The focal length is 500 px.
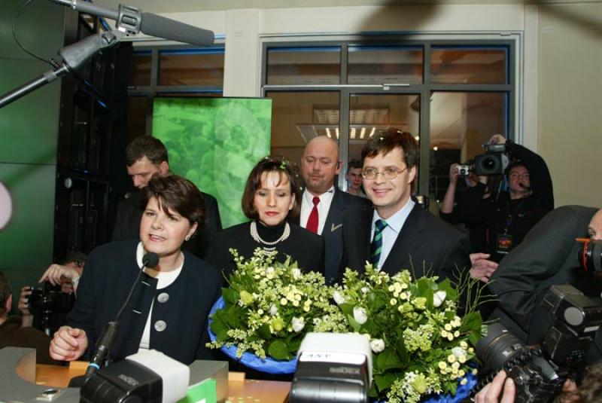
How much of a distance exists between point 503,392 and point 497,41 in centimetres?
488

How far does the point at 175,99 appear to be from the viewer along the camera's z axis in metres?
4.77

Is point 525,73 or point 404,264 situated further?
point 525,73

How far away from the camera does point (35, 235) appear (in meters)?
3.67

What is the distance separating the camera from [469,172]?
153 inches

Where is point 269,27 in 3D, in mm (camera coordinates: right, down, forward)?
(-355, -1930, 5496)

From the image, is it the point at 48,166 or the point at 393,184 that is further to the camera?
the point at 48,166

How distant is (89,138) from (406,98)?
3.38m

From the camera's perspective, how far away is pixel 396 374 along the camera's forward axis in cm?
121

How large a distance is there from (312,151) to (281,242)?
3.56ft

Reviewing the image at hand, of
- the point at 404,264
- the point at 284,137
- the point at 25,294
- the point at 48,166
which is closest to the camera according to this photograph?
the point at 404,264

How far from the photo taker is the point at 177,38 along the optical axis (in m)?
1.75

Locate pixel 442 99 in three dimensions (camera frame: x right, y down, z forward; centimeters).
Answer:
(159, -114, 554)

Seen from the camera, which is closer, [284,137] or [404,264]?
[404,264]

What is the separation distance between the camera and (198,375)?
1.10m

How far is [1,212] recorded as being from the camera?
3643 mm

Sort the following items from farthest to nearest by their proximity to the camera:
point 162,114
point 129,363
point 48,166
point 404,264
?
1. point 162,114
2. point 48,166
3. point 404,264
4. point 129,363

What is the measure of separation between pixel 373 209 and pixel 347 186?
321 cm

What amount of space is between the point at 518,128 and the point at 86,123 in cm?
430

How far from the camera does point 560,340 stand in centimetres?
117

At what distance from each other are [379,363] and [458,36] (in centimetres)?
491

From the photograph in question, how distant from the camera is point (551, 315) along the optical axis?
1229mm

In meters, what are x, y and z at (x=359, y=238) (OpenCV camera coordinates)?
(0.27, 0.17, 2.27)
